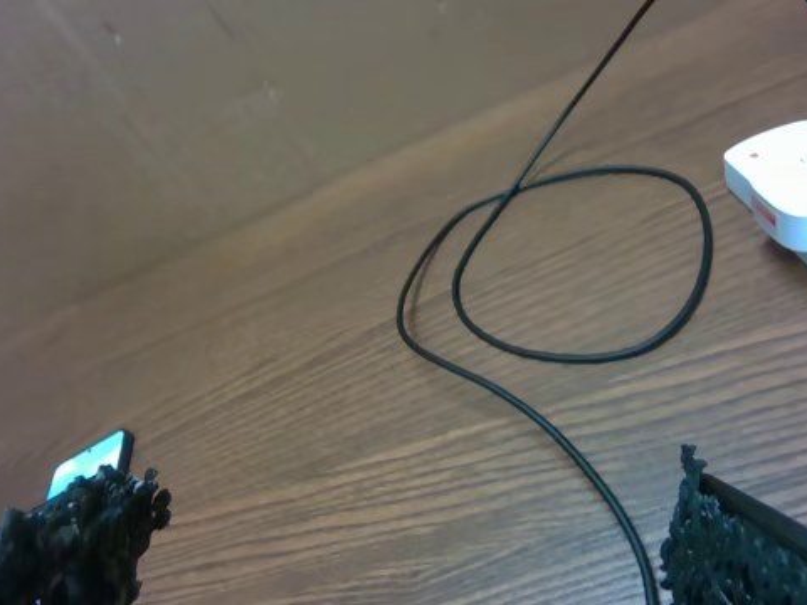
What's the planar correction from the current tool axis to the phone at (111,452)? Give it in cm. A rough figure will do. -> The gripper should go 25 centimeters left and 22 centimeters down.
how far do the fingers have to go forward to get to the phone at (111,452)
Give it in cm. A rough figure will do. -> It's 27 centimeters.
